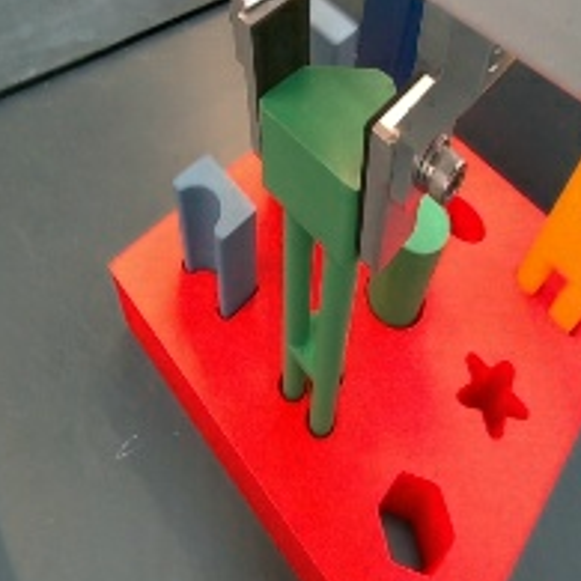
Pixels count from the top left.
Input: The spot at (359, 564) nearer to the lens than the post located at (332, 195)?
Output: No.
Input: The spot at (484, 379) nearer to the lens than the spot at (525, 478)?
Output: No.
Input: The spot at (484, 442) nearer to the lens than the spot at (10, 290)?
Output: Yes.
Input: Compute the depth of the spot at (213, 168) in camera coordinates. (in millimetres)
Output: 236 millimeters.
Input: dist the spot at (484, 379) to the post located at (332, 195), in millimetres?
Output: 178 millimeters.
